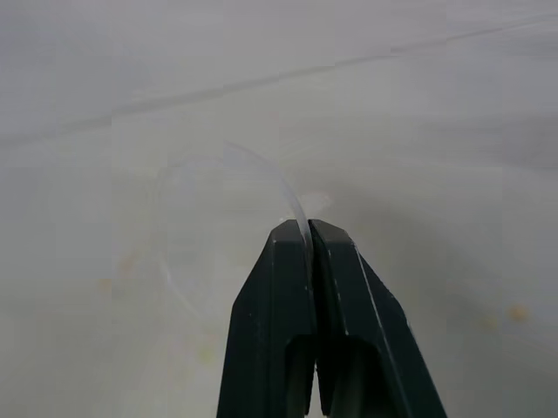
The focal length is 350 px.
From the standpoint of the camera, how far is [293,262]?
0.07 meters

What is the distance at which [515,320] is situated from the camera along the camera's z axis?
6.79 inches

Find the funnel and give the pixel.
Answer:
(262, 170)

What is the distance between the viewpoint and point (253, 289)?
67mm

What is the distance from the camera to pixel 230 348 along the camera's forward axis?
60 millimetres
